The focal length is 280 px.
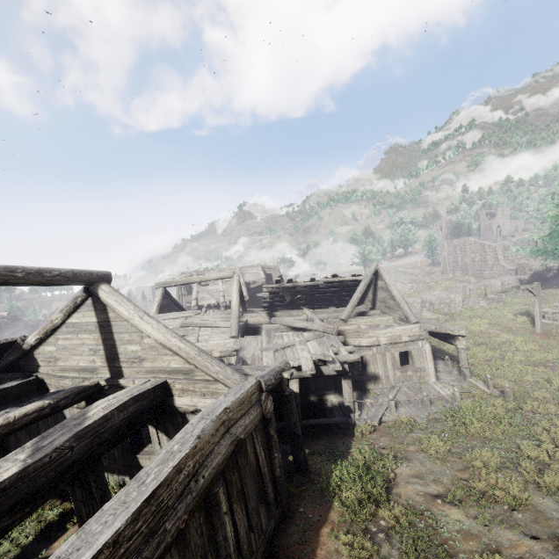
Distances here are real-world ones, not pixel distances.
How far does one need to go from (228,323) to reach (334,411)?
264 inches

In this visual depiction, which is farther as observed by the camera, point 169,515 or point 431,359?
point 431,359

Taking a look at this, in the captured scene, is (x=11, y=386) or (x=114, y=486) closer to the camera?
(x=11, y=386)

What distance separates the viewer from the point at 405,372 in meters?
14.2

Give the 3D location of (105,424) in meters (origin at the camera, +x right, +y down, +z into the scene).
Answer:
(-3.20, 2.66, 5.14)

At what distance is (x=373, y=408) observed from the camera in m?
12.3

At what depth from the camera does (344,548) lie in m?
5.49

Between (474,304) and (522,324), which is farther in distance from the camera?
(474,304)

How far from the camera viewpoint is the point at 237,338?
45.4ft

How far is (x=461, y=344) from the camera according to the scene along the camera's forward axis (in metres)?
14.7

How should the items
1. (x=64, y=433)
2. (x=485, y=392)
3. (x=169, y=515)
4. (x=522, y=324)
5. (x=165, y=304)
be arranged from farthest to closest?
(x=522, y=324) > (x=165, y=304) > (x=485, y=392) > (x=64, y=433) > (x=169, y=515)

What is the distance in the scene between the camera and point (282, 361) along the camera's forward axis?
831cm

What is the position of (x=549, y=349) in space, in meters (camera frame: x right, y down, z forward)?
(16.12, 4.21, 16.76)

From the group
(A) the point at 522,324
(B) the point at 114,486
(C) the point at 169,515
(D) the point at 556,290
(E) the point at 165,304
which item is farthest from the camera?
(D) the point at 556,290

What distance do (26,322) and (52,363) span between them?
157ft

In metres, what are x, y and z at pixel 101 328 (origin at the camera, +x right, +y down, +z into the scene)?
(-4.78, 1.33, 7.55)

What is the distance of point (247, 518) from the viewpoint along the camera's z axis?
17.0 feet

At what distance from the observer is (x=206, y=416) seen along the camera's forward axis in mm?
4686

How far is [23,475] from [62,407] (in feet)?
9.58

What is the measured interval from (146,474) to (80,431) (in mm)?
2083

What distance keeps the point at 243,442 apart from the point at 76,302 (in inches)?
233

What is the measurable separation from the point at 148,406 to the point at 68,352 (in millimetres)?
3621

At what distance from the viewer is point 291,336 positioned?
13696 millimetres
